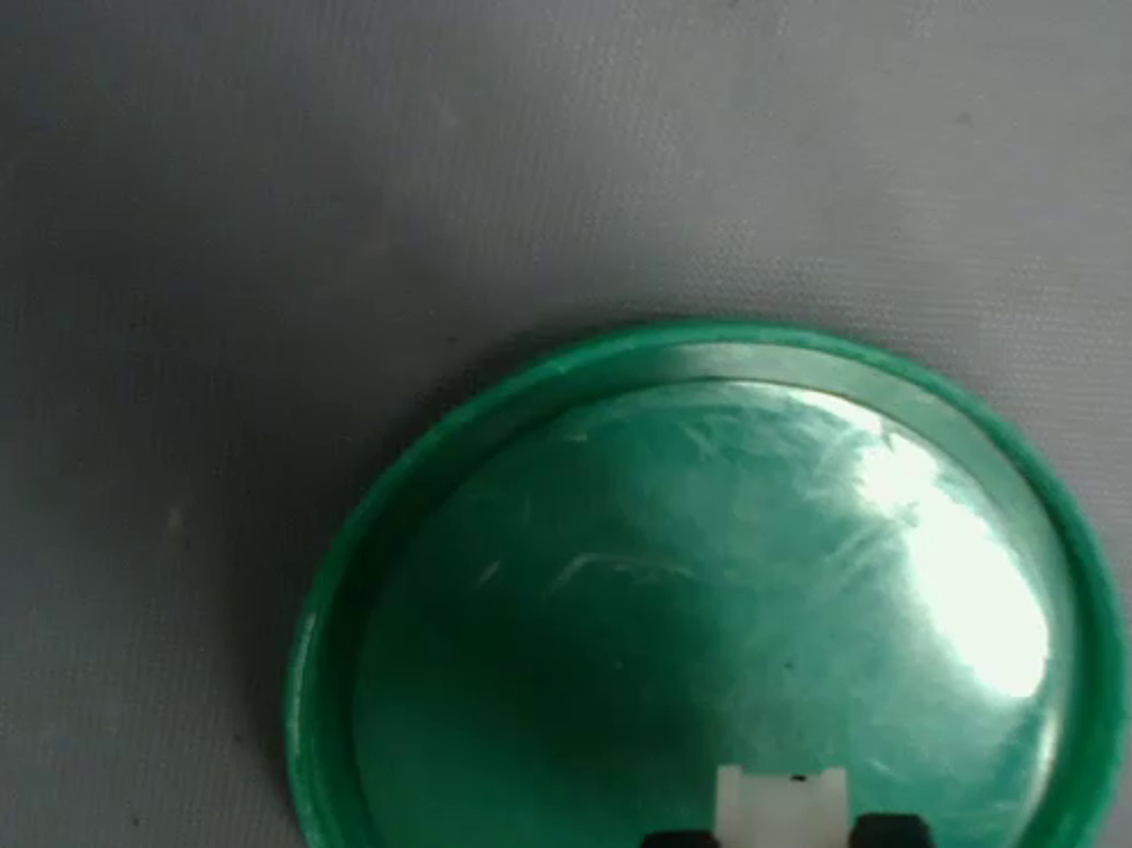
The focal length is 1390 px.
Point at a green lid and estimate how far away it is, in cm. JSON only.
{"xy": [670, 668], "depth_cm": 14.9}
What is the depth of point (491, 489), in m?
0.141
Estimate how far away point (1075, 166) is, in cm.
13.7
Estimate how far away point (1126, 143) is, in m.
0.137
